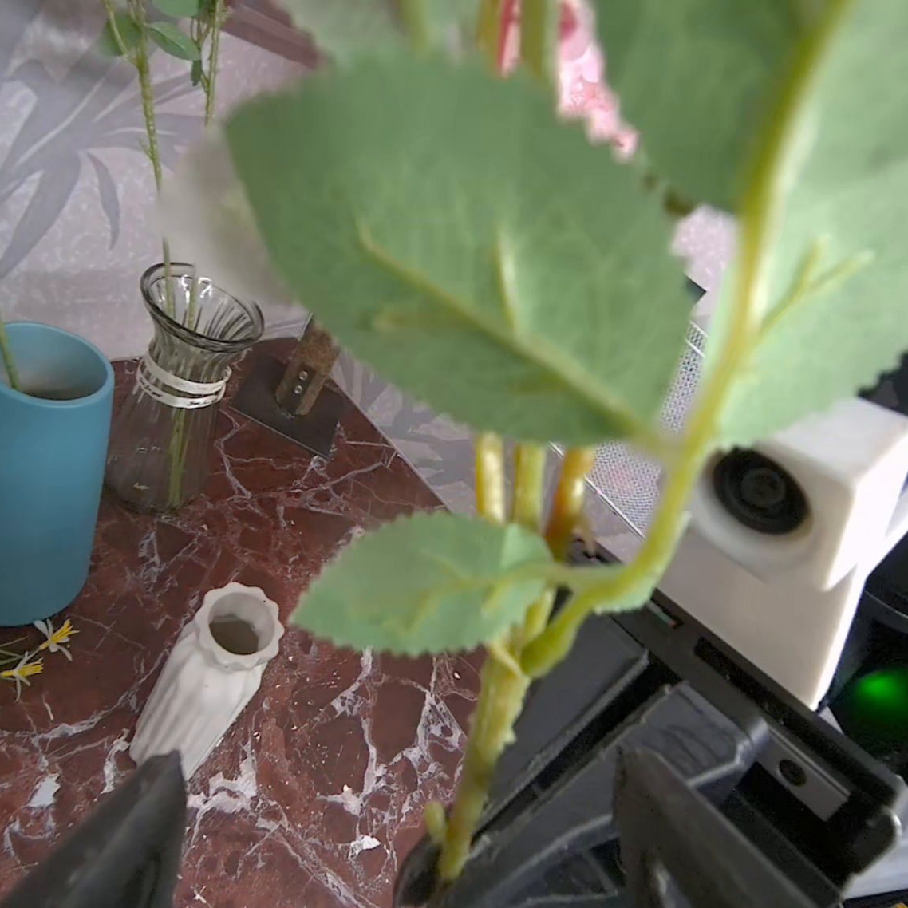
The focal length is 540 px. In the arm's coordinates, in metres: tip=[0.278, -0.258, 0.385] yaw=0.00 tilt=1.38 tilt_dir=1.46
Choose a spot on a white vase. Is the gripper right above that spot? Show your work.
White vase: pixel (199, 673)
Spot straight below the gripper: below the image
Error right in the image ~ -0.015 m
Error up in the image ~ 0.133 m
Image right, in the arm's axes = (cos(yaw), sin(yaw)) = (cos(0.00), sin(0.00)) = (1.000, 0.000)
Image up, in the arm's axes = (-sin(yaw), cos(yaw)) = (0.000, 1.000)
Move = error right * image right + error up * image up = -0.015 * (1.000, 0.000) + 0.133 * (0.000, 1.000) = (-0.015, 0.133) m
Target = tip + move = (0.278, -0.258) + (-0.015, 0.133) = (0.263, -0.125) m
Length of the move = sqrt((-0.015)**2 + 0.133**2) = 0.134 m
Lined up (within 0.02 m)? 0.134 >= 0.02, so no
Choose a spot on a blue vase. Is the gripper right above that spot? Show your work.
Blue vase: pixel (29, 440)
Spot straight below the gripper: below the image
Error right in the image ~ -0.148 m
Error up in the image ~ 0.211 m
Image right, in the arm's axes = (cos(yaw), sin(yaw)) = (cos(0.00), sin(0.00)) = (1.000, 0.000)
Image up, in the arm's axes = (-sin(yaw), cos(yaw)) = (0.000, 1.000)
Move = error right * image right + error up * image up = -0.148 * (1.000, 0.000) + 0.211 * (0.000, 1.000) = (-0.148, 0.211) m
Target = tip + move = (0.278, -0.258) + (-0.148, 0.211) = (0.130, -0.047) m
Length of the move = sqrt((-0.148)**2 + 0.211**2) = 0.258 m
Lined up (within 0.02 m)? 0.258 >= 0.02, so no
